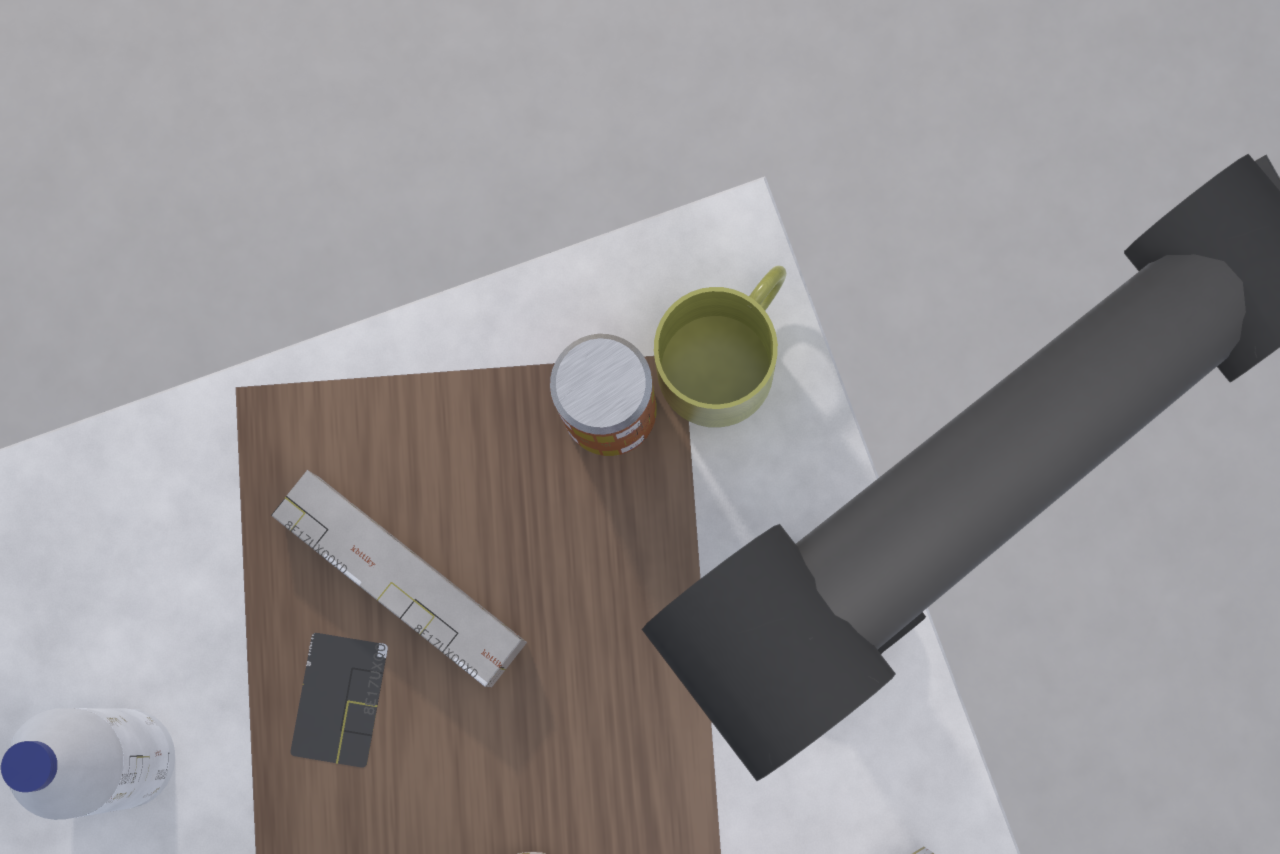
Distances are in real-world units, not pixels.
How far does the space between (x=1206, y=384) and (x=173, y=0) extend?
121.8 centimetres

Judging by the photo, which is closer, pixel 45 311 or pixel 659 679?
pixel 659 679

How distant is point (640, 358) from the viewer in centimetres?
131.8

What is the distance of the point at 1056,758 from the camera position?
2.147m

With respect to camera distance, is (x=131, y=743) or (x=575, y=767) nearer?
(x=131, y=743)

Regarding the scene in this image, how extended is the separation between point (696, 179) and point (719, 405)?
0.939 m

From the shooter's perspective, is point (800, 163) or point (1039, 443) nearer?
point (1039, 443)

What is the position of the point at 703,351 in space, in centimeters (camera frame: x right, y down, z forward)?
(4.5, -5.3, 143.6)

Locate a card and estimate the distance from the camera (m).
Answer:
[339,700], 1.414 m

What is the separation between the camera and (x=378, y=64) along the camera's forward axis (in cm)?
227.6

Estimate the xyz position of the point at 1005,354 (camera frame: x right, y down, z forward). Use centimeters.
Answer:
(39.5, -7.8, 220.8)

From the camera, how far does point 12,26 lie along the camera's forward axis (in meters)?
2.297

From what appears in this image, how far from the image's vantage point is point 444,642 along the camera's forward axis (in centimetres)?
137.4

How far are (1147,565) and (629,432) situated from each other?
3.292 ft

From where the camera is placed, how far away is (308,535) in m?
1.387

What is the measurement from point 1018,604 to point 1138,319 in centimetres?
131.1

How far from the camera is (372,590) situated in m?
1.380

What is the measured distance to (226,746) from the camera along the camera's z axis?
141.4 cm

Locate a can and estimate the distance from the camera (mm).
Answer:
(604, 394), 1314 mm
